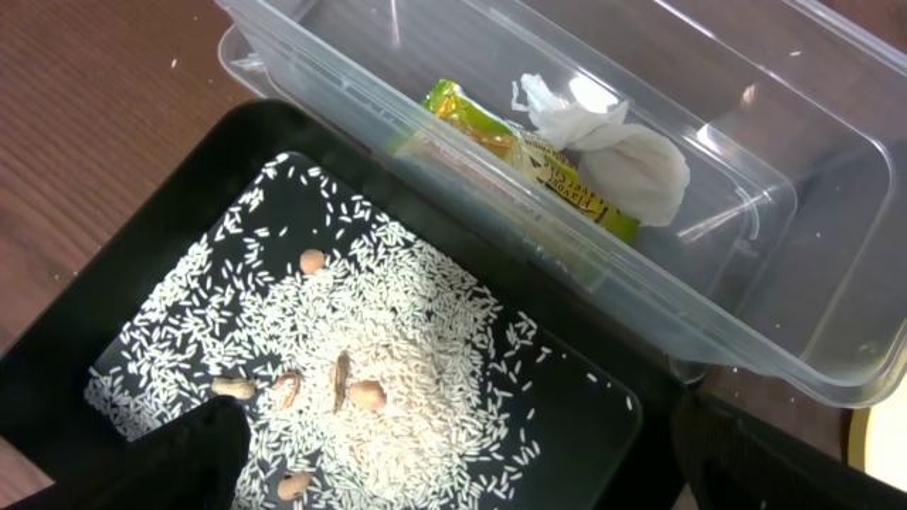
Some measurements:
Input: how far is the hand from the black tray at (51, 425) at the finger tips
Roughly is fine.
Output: My estimate: 0.23 metres.
